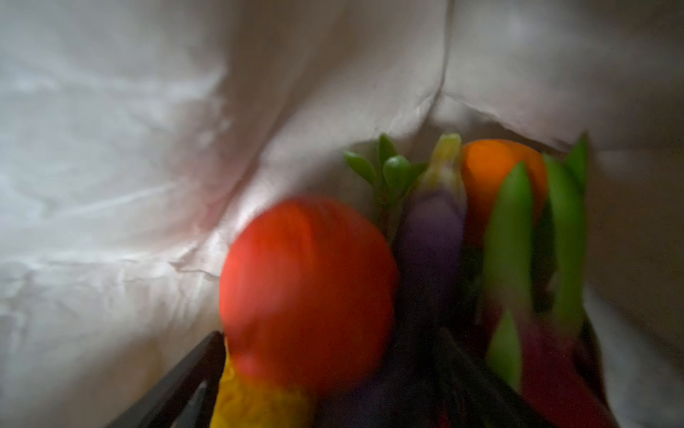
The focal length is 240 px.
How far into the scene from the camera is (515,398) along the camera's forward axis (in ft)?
0.21

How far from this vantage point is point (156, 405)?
0.06 m

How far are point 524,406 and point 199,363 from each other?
0.09 meters

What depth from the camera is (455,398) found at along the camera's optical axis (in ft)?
0.28

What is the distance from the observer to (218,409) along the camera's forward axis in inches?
3.36

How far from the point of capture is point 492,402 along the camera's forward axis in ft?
0.21

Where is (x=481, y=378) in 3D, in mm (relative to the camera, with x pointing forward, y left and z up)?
(71, -45, -47)

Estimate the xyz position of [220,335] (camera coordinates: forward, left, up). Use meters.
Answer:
(0.090, 0.042, -0.045)

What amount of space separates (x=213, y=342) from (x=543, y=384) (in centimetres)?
11.6

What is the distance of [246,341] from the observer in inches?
3.47

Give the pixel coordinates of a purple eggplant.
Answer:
(433, 230)

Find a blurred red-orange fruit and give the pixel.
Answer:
[306,292]

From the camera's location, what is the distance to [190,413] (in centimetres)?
7.8

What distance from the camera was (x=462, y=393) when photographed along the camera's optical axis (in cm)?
8.1
